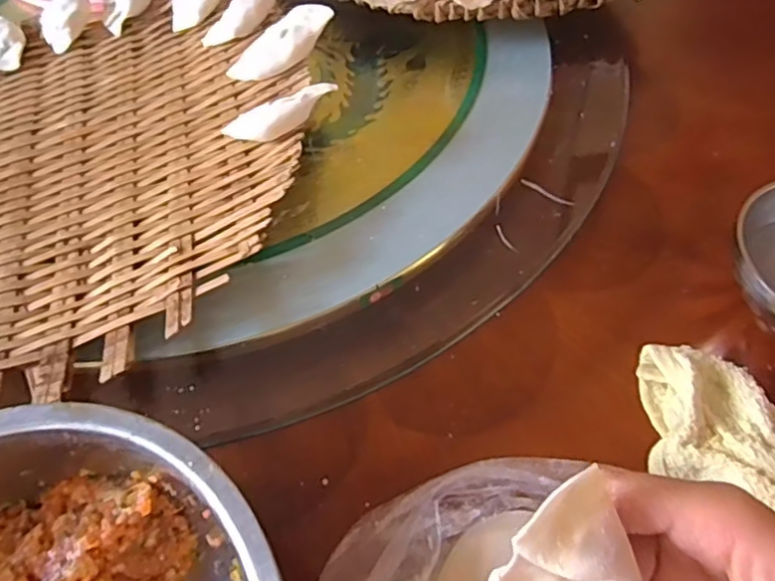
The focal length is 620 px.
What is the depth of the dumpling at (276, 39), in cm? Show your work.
Edge pixels: (244, 81), (325, 5)
Real size ≈ 7.7 cm
Apparent size = √((325 - 244)² + (81 - 5)²) = 111 px
Distance = focal length × real size / apparent size = 620 × 7.7 / 111 = 43.0 cm
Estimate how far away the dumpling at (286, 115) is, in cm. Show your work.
Edge pixels: (224, 135), (338, 86)
Real size ≈ 7.7 cm
Apparent size = √((338 - 224)² + (135 - 86)²) = 124 px
Distance = focal length × real size / apparent size = 620 × 7.7 / 124 = 38.5 cm
